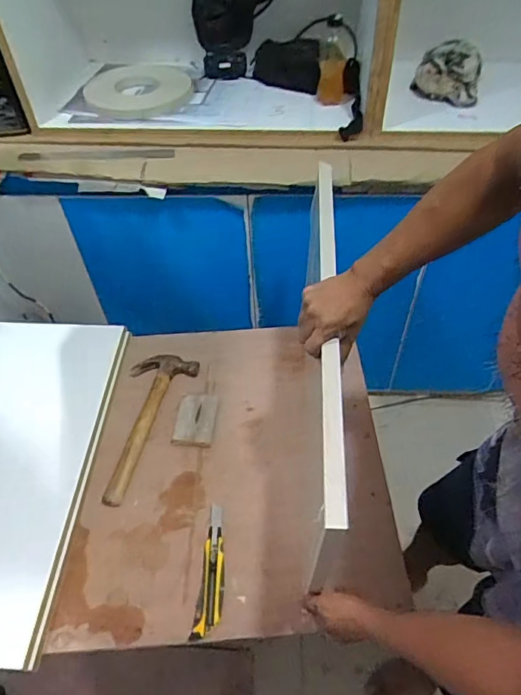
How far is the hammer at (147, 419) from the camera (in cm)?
98.2
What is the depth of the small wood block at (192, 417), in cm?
98.3
